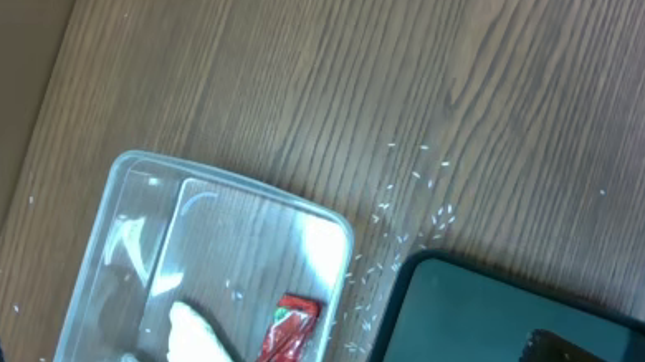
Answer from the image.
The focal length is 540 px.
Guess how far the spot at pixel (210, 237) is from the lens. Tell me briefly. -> About 46.4 cm.
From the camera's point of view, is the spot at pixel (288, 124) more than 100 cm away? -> no
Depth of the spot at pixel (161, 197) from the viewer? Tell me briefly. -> Around 44.4 cm.
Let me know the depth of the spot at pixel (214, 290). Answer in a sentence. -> I'd estimate 46.0 cm.
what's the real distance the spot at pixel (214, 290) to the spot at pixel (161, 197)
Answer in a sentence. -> It's about 9.2 cm.
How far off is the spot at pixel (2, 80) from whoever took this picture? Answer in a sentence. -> That's 45.8 cm.
